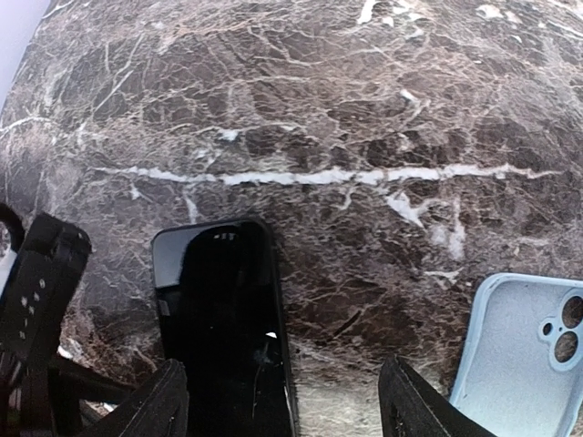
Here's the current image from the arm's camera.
Depth of point x=39, y=337 from the viewer in m? Just the number. Answer: 0.074
Can you tell if point x=138, y=208 is closer to the camera than point x=474, y=161? Answer yes or no. Answer: No
Give me the range from the camera to point x=489, y=284. Report lengths in m. Just the number. Answer: 0.117
